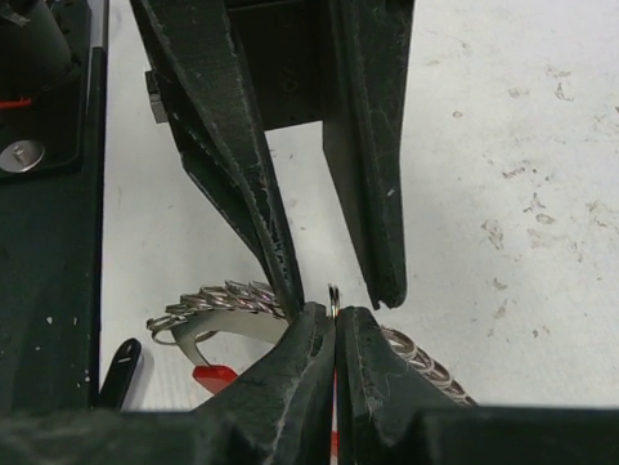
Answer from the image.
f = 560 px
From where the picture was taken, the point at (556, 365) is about 10.5 inches away.
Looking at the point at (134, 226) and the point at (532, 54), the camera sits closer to the point at (134, 226).
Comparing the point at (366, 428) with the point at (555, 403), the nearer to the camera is the point at (366, 428).
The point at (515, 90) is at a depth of 15.3 inches.
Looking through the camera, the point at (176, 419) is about 1.4 inches away.
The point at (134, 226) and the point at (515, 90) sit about 10.7 inches from each other.
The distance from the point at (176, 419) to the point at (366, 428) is 1.5 inches.
